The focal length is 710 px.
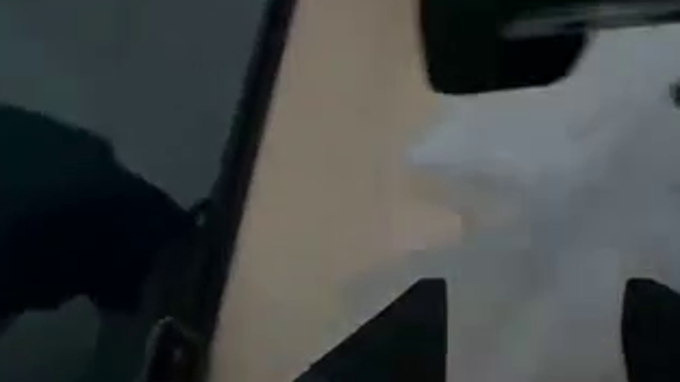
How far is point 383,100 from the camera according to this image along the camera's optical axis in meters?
0.412

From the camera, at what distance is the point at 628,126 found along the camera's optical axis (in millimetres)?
367

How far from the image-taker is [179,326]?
1.089ft

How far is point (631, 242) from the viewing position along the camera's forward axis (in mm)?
333

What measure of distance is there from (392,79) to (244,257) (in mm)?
134

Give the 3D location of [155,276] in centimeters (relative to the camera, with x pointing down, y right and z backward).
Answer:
(4.2, -8.7, -36.3)

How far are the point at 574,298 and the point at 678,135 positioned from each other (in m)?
0.113

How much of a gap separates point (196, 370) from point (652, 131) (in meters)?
0.262

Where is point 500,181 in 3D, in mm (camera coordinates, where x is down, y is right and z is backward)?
(-5, 86, -368)

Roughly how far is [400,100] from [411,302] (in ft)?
1.064

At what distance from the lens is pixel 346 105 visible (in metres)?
0.416

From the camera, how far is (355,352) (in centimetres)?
7.9

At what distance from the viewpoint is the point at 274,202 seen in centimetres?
39.3

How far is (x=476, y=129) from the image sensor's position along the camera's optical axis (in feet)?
1.273

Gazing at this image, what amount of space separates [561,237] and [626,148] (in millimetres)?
65

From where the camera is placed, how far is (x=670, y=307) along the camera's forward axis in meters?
0.088

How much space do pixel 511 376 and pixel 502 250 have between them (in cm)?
6.4

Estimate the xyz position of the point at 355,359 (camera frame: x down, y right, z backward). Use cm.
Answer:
(1.8, 0.2, -7.7)
